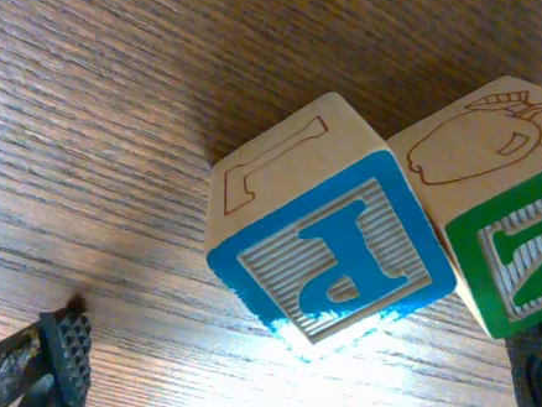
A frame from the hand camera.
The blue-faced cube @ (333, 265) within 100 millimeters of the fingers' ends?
Yes
